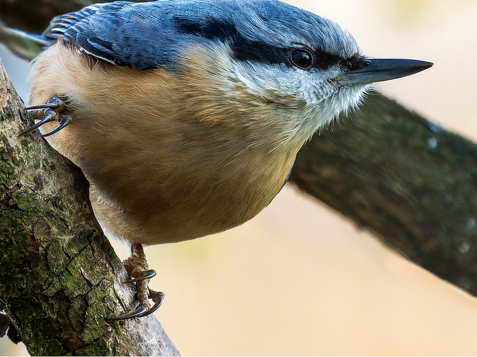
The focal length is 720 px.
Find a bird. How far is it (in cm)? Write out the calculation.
Position in the image: (189, 110)
Endpoints: (21, 133), (427, 62)
Apparent size = √((427 − 21)² + (133 − 62)²) = 412 px
True size ≈ 10.3 cm
Distance = focal length × true size ÷ apparent size = 720 × 10.3 ÷ 412 = 18.0 cm
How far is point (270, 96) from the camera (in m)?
0.174
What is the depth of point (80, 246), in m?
0.162
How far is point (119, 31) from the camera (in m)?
0.184
